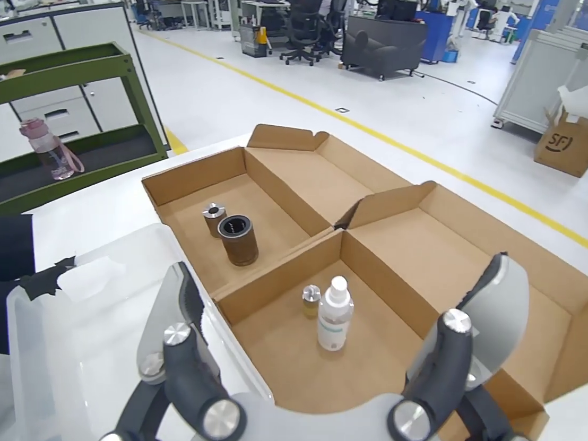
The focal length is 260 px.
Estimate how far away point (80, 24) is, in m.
1.07
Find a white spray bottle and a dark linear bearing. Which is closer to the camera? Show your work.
White spray bottle: at (334, 322), depth ~ 28.1 cm
Dark linear bearing: at (239, 239), depth ~ 37.8 cm
Compare the depths: 28.1 < 37.8
Closer: white spray bottle
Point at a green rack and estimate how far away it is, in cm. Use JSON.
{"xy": [103, 141], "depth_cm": 99.1}
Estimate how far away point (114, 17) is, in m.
1.15
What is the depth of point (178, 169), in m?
0.49
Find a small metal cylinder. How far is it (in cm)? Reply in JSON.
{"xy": [213, 219], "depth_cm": 42.7}
